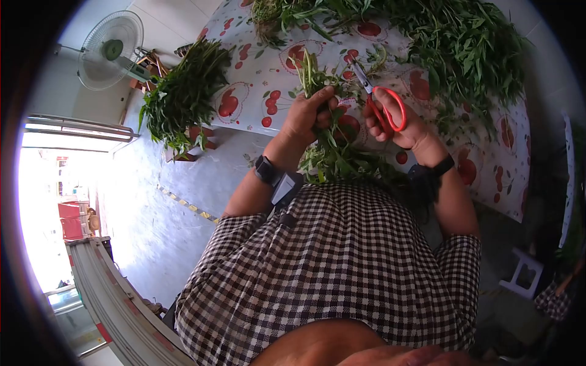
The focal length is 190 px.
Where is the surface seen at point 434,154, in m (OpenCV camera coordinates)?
(0.214, -0.055, 0.264)

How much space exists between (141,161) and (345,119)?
2.934 meters

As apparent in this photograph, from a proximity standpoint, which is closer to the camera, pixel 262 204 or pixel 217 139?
pixel 262 204

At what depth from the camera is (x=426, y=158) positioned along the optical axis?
0.910ft

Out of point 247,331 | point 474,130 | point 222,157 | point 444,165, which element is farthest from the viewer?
point 222,157

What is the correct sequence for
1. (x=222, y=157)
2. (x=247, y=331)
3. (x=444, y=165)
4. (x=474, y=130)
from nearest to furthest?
(x=247, y=331)
(x=444, y=165)
(x=474, y=130)
(x=222, y=157)

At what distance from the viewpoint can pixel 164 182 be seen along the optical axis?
1.650 metres

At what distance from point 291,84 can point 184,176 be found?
1594mm

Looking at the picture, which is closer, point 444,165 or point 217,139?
point 444,165

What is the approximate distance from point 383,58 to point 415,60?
0.301ft

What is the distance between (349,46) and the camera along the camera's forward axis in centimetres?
36.2

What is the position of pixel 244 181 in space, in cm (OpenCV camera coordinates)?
(-12.3, -1.0, 34.5)

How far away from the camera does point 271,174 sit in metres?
0.330

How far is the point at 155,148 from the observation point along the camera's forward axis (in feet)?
5.960

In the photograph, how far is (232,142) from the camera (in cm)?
135.5

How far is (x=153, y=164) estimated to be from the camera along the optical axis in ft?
5.821

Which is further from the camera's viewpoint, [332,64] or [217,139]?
[217,139]

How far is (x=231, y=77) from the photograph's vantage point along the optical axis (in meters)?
0.431

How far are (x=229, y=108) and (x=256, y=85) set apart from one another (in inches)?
3.63

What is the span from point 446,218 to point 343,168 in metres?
0.224

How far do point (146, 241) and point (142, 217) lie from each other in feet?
1.135

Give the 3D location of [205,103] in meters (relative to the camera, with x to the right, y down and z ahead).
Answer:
(-0.287, -0.231, 0.427)

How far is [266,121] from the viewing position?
1.326 feet
